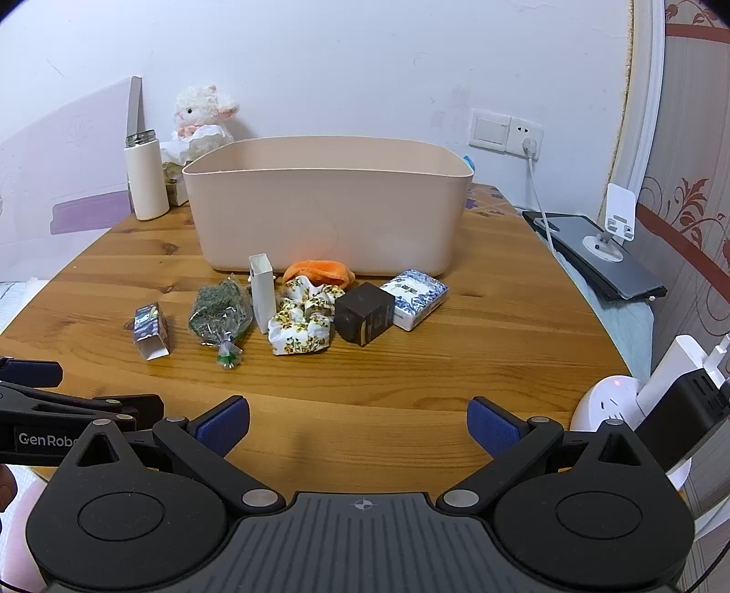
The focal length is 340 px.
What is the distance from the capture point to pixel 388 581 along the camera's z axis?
38 millimetres

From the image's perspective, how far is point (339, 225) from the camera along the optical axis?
1.006 ft

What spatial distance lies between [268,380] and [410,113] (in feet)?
2.089

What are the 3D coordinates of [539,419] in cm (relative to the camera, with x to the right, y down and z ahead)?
(5.4, 3.0, 9.0)

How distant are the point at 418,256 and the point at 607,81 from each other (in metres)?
0.734

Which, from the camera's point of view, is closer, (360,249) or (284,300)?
(284,300)

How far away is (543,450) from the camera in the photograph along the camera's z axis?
0.072 metres

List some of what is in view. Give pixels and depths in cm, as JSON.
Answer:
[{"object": "floral cloth", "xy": [300, 324], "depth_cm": 26.7}, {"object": "small printed carton", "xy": [149, 329], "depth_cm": 24.2}, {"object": "upright white box", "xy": [262, 292], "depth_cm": 25.7}, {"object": "beige bin", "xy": [329, 205], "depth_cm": 29.2}, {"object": "blue-white packet", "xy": [414, 298], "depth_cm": 29.3}, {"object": "dark cube box", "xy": [363, 313], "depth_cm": 25.8}]

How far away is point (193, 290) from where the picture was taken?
1.076ft

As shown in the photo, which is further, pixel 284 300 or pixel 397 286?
pixel 397 286

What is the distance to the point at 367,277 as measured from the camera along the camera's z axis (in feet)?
1.171

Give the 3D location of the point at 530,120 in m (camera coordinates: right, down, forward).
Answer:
(0.374, -0.444, 0.595)

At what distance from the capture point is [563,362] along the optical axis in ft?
0.880

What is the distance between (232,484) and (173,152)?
0.652 metres

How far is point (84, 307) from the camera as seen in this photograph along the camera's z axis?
299 millimetres

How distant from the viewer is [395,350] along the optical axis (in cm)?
27.5

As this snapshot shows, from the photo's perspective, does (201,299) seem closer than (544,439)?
No
